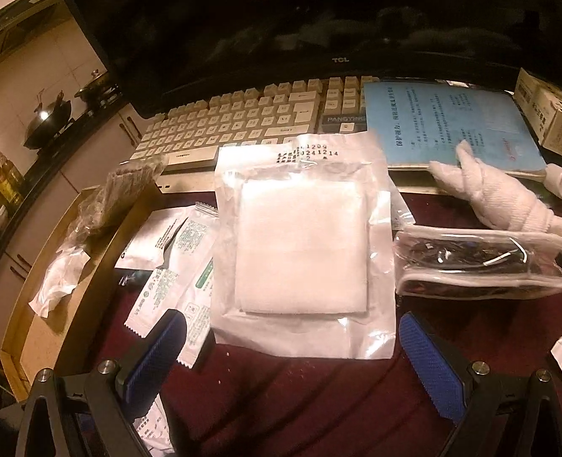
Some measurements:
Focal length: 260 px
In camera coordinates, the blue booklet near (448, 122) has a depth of 18.2 centimeters.
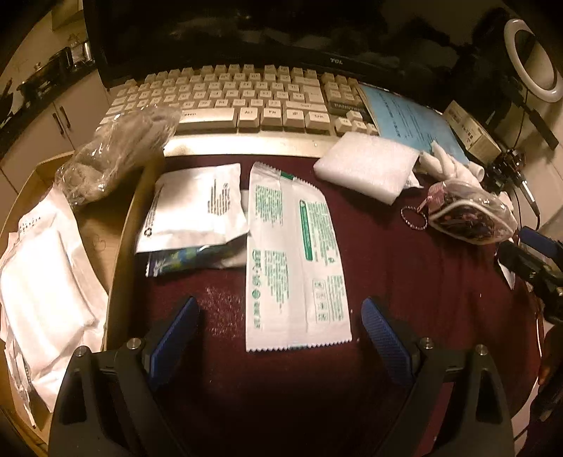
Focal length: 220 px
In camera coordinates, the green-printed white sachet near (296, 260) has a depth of 13.1 centimeters.
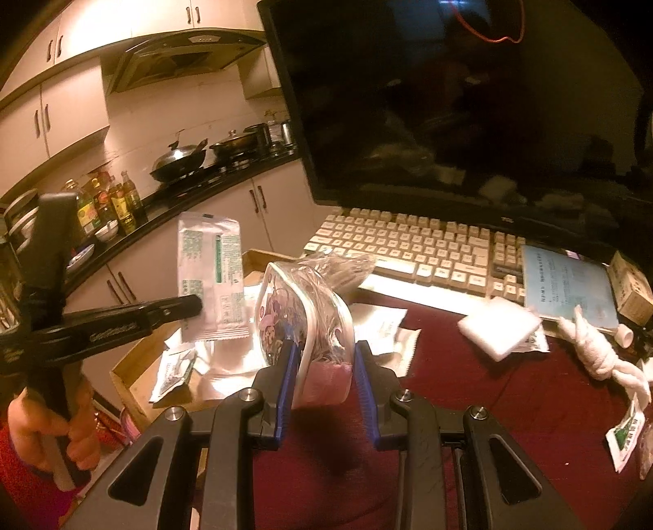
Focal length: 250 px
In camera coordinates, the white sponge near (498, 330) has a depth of 20.7 centimeters.
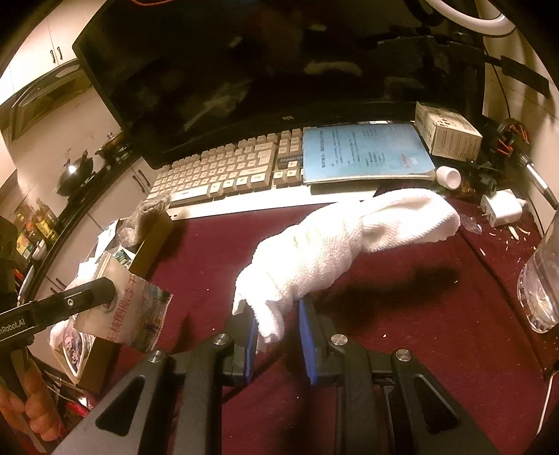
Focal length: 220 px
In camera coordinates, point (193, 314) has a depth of 20.7 centimeters.
